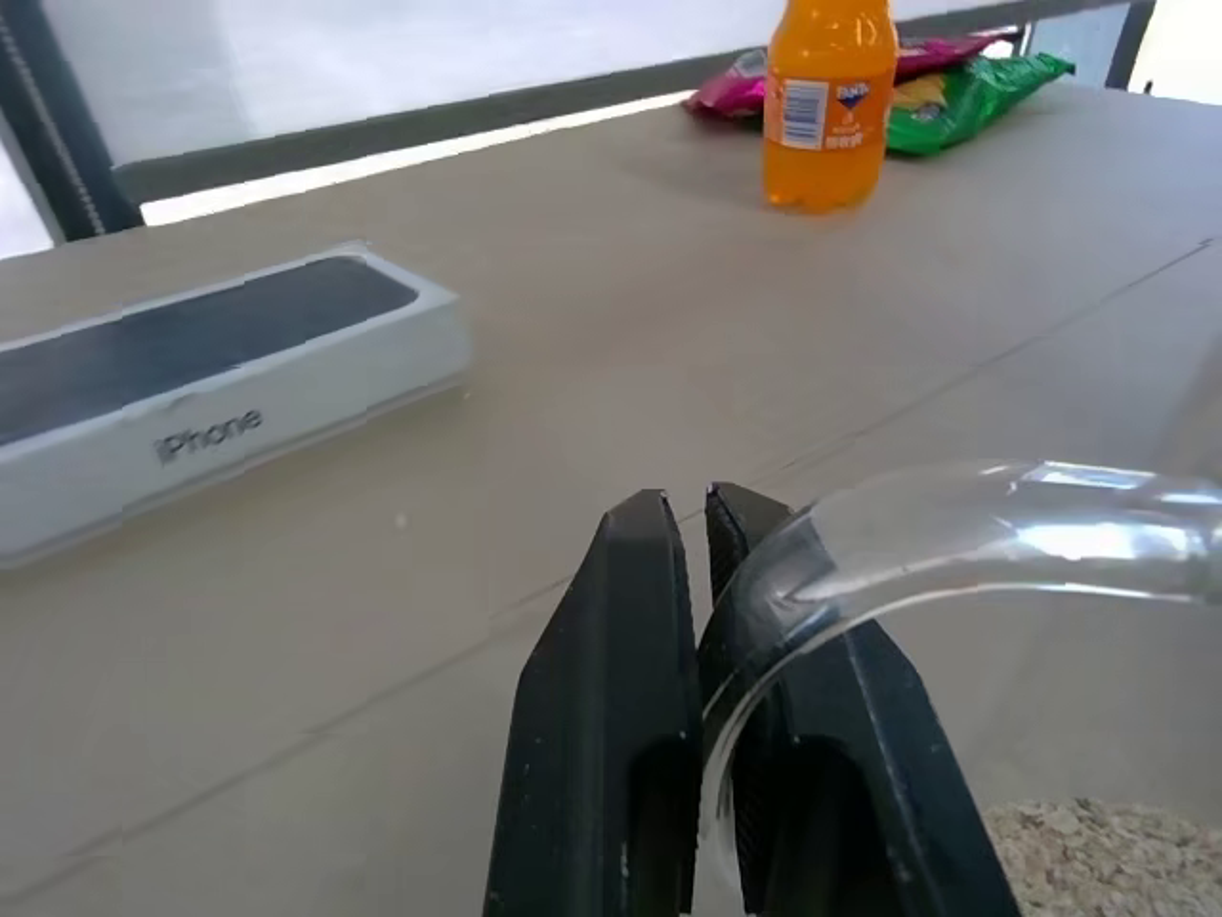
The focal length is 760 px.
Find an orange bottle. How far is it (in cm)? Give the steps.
Pixel: (831, 100)
Endpoints: (766, 100), (888, 110)
Size in the image = √((888 − 766)² + (110 − 100)²) = 122 px
Physical size ≈ 6.1 cm
Distance from the camera = focal length × physical size ÷ size in the image = 760 × 6.1 ÷ 122 = 38.0 cm
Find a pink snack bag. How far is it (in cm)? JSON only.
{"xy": [736, 88], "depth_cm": 53.0}
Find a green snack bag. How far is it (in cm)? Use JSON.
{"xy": [976, 81], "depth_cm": 49.8}
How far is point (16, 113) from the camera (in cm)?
52.2
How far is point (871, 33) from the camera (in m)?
0.358
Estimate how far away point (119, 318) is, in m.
0.274
